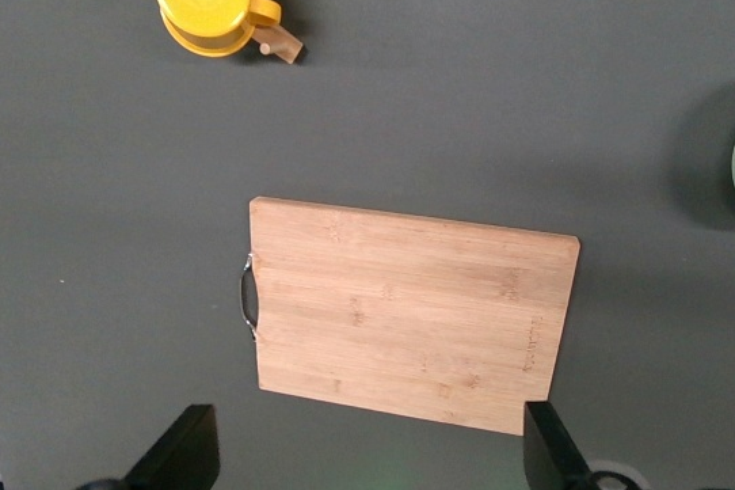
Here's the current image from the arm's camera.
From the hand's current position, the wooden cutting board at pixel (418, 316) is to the right.
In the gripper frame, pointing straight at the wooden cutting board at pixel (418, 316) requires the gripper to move down.
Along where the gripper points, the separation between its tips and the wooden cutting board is 0.38 meters.
